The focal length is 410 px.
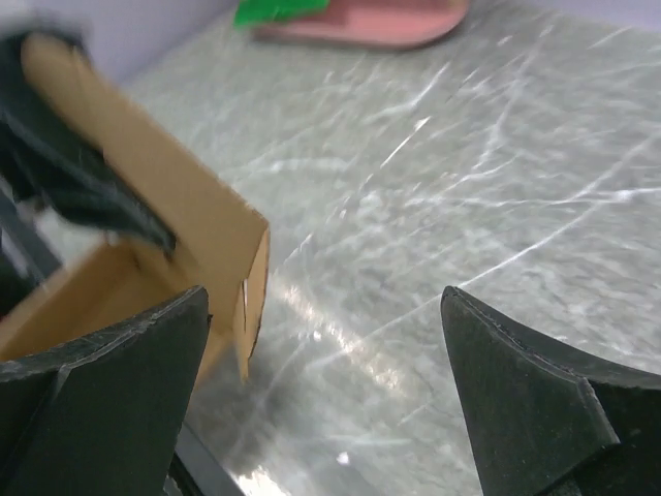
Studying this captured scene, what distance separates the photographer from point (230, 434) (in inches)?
13.75

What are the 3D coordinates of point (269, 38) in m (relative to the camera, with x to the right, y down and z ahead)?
(-0.117, -0.350, 0.682)

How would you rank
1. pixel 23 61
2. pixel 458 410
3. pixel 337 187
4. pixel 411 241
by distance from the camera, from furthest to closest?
pixel 337 187, pixel 411 241, pixel 458 410, pixel 23 61

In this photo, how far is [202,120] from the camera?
0.597 m

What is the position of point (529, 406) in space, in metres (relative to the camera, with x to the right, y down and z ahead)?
(0.038, 0.032, 0.081)

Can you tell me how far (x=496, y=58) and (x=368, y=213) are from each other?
29.7 centimetres

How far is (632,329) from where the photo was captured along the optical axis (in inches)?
13.00

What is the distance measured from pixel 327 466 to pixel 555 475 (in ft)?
0.939

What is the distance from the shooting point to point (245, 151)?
54.1 cm

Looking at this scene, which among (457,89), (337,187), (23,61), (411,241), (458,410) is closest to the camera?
(23,61)

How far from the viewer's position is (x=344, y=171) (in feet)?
1.597

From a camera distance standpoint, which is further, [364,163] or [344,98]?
[344,98]

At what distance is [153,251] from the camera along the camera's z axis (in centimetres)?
27.6

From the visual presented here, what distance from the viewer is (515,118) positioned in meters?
0.477

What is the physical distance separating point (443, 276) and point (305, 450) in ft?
0.645

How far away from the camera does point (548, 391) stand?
0.240ft

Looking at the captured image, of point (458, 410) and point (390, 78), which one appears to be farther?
point (390, 78)

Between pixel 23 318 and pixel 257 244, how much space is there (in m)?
0.213

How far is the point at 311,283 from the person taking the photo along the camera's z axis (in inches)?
16.26

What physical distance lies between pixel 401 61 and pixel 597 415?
1.957ft

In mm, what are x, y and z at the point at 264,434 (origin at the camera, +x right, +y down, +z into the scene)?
(-62, 160, 344)

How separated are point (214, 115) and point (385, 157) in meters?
0.279

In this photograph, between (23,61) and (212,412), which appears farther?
(212,412)
